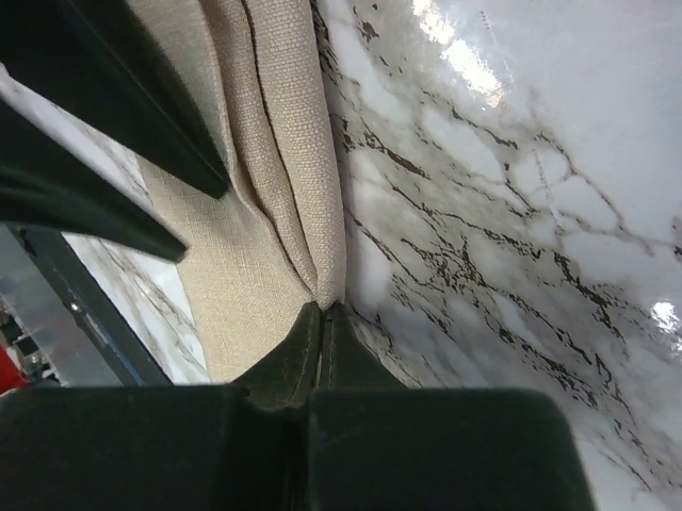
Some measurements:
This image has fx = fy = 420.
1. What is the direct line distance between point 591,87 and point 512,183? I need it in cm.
2.4 cm.
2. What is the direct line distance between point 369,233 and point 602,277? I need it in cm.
6.3 cm.
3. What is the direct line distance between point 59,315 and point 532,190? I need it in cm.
55.4 cm.
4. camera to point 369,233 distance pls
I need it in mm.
129 mm.
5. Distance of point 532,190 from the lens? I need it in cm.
9.2 cm.
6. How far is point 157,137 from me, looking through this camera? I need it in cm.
12.5 cm.
